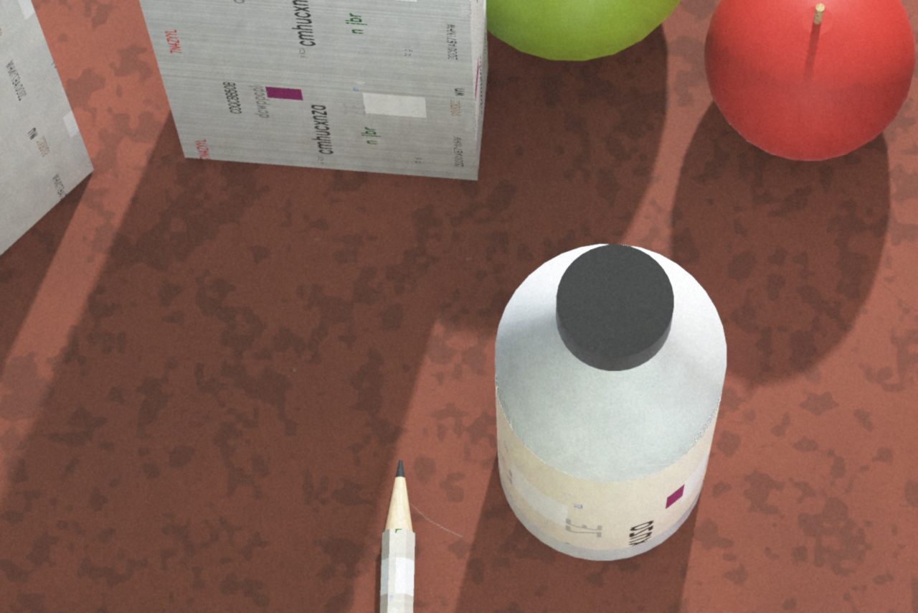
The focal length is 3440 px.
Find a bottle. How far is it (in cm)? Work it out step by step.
Location: (607, 399)
Edge pixels: (496, 402), (719, 402)
Apparent size = 719 - 496 = 223 px
Physical size ≈ 6.0 cm
Distance = focal length × physical size / apparent size = 3440 × 6.0 / 223 = 92.6 cm
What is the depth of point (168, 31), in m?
0.957
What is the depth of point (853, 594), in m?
1.018
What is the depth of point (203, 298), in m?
1.049
